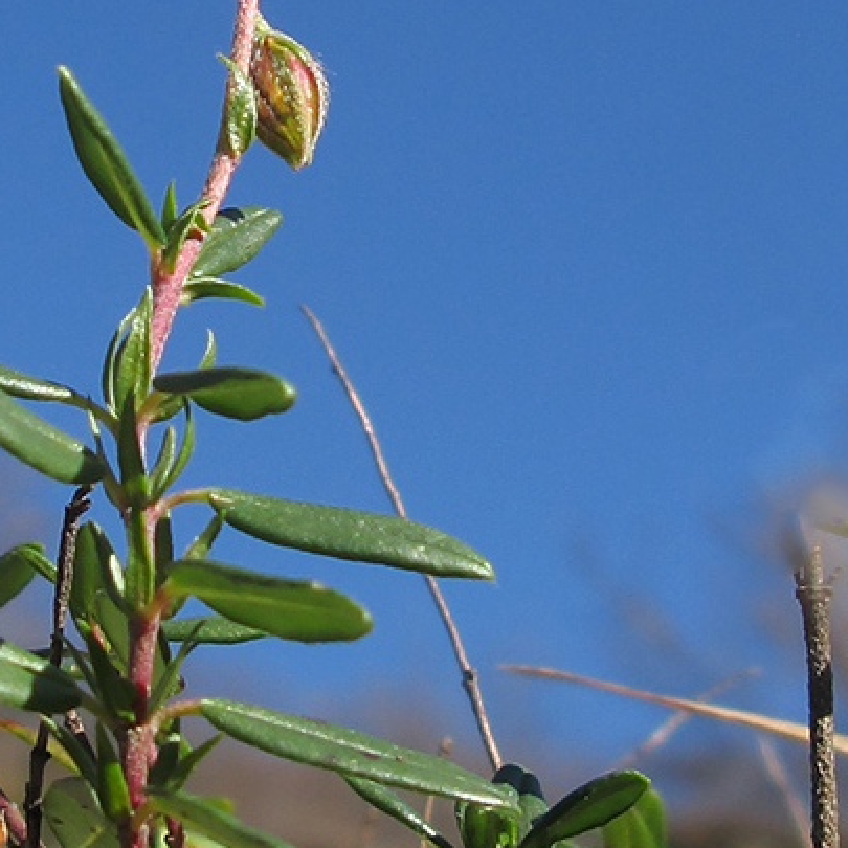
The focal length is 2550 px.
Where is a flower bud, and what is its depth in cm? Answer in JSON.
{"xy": [287, 97], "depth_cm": 15.0}
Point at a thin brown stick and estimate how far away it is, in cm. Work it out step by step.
Location: (400, 509)
Endpoints: (308, 304), (501, 761)
Apparent size = sqrt((501 - 308)**2 + (761 - 304)**2) = 496 px
Real size ~ 3.1 cm
Depth = focal length * real size / apparent size = 2550 * 3.1 / 496 = 15.9 cm
